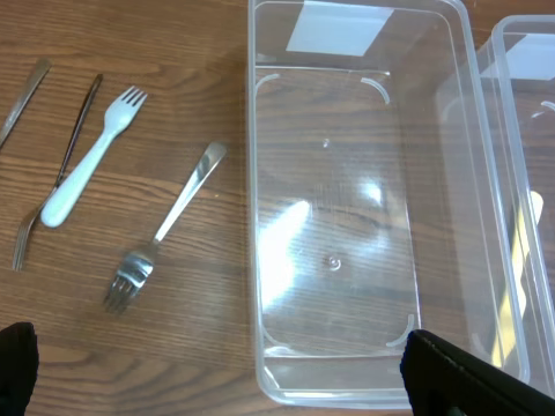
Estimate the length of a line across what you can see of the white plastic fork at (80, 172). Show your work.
True size: about 15.8 cm
Edge pixels: (45, 224), (137, 89)
Size in pixels = sqrt((137 - 45)^2 + (224 - 89)^2) = 163 px
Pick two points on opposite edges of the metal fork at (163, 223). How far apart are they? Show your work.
True size: about 18.5 cm
Edge pixels: (109, 311), (214, 142)
Size in pixels = sqrt((214 - 109)^2 + (311 - 142)^2) = 199 px
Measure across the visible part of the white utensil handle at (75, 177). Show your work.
True size: about 10.3 cm
Edge pixels: (46, 225), (105, 131)
Size in pixels = sqrt((105 - 46)^2 + (225 - 131)^2) = 111 px
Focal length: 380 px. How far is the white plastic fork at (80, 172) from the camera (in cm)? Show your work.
Distance = focal length * true size / size in pixels = 380 * 15.8 / 163 = 36.8 cm
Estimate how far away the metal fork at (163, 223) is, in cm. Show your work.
Distance = focal length * true size / size in pixels = 380 * 18.5 / 199 = 35.3 cm
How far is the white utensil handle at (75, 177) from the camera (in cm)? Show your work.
Distance = focal length * true size / size in pixels = 380 * 10.3 / 111 = 35.3 cm
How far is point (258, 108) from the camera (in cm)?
38.4
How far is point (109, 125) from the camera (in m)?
0.362
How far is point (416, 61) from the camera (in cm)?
37.1
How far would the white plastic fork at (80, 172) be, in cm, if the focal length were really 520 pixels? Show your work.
Distance = focal length * true size / size in pixels = 520 * 15.8 / 163 = 50.4 cm
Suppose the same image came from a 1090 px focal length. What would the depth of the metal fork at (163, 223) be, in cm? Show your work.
Distance = focal length * true size / size in pixels = 1090 * 18.5 / 199 = 101.3 cm
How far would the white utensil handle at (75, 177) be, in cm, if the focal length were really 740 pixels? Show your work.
Distance = focal length * true size / size in pixels = 740 * 10.3 / 111 = 68.7 cm
